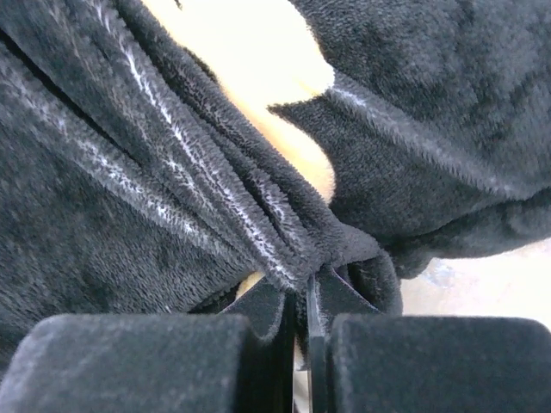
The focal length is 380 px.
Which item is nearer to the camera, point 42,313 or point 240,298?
point 240,298

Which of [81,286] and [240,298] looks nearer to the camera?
[240,298]

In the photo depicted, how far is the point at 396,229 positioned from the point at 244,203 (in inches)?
2.50

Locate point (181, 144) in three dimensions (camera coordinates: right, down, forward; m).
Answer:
(-0.026, -0.017, 0.105)

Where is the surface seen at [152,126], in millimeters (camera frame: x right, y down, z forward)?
(-34, -22, 108)

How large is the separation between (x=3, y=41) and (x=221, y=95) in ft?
0.225

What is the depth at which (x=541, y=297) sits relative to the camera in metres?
0.249

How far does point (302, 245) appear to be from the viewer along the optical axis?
10.5 cm

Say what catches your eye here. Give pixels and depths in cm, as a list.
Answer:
- pillowcase (149, 172): 11.8 cm

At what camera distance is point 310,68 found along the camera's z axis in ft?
0.371

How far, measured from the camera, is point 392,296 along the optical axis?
5.18 inches

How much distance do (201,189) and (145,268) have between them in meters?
0.042

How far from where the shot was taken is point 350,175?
0.403 ft

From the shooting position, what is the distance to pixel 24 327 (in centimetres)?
14.8

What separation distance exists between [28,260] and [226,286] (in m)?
0.073

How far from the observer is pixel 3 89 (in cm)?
12.0

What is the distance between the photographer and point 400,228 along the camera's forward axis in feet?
0.447

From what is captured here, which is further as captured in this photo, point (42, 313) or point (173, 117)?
point (42, 313)
